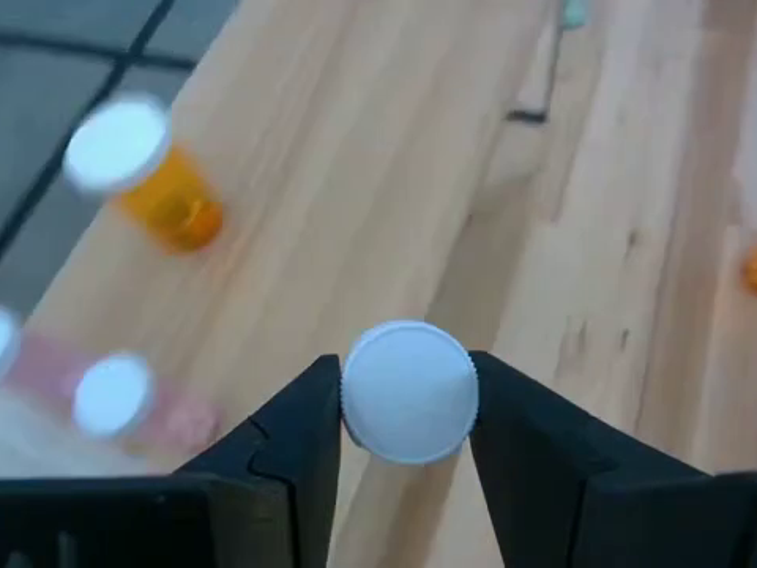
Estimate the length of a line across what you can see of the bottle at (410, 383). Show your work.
Actual size ≈ 2.7 cm
Endpoints: (410, 321), (410, 464)
Apparent size = 464 - 321 = 143 px
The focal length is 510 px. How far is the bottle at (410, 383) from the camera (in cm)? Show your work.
Depth = focal length * actual size / apparent size = 510 * 2.7 / 143 = 9.6 cm
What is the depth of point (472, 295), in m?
0.381
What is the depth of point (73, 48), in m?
2.072
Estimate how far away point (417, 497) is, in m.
0.332
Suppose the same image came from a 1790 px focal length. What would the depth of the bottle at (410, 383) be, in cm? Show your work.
Depth = focal length * actual size / apparent size = 1790 * 2.7 / 143 = 33.8 cm
